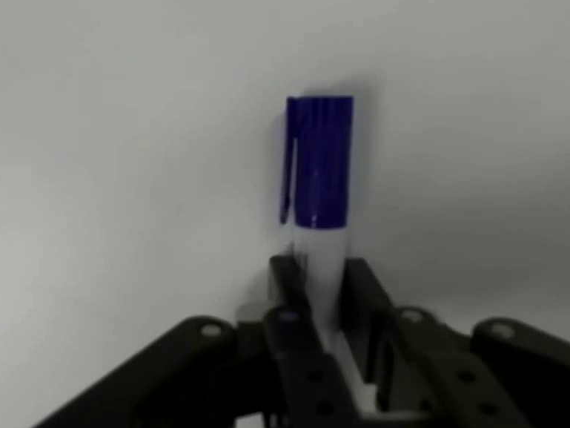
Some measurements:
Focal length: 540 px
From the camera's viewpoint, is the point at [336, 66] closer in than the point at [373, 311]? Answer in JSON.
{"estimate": false}
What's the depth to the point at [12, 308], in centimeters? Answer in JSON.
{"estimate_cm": 18.1}
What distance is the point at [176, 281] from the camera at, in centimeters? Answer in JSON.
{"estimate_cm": 17.8}
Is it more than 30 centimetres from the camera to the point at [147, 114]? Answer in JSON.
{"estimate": false}
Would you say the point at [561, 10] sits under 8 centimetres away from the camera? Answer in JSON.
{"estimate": false}
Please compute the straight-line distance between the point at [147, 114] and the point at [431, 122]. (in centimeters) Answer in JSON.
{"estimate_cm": 8.5}
